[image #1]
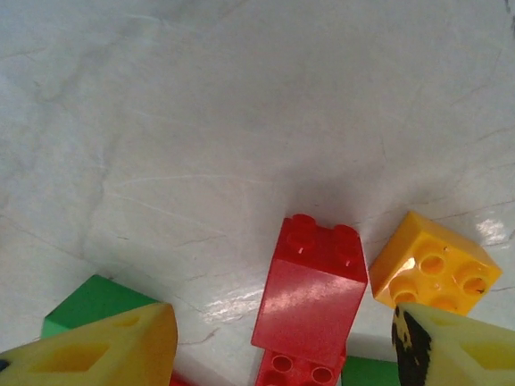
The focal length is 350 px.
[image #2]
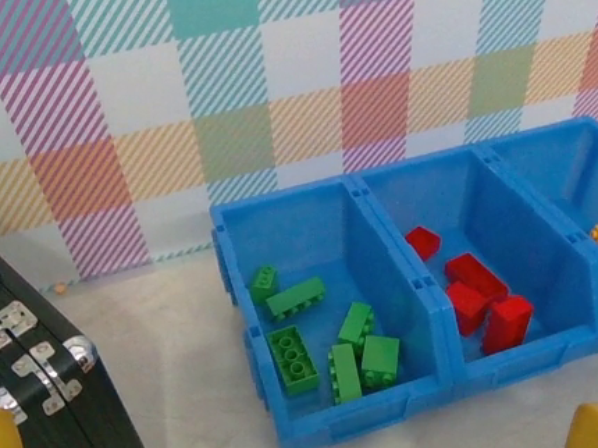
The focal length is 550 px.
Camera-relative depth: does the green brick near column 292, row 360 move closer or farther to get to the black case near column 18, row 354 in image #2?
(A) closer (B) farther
(A) closer
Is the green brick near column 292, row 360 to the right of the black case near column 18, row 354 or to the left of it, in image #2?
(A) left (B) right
(B) right
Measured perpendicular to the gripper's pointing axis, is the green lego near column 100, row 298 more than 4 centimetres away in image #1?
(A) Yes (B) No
(A) Yes
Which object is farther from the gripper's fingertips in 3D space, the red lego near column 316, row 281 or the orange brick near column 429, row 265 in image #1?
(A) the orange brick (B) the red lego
(A) the orange brick
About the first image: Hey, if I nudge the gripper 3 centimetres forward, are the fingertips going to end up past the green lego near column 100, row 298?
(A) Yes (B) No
(B) No
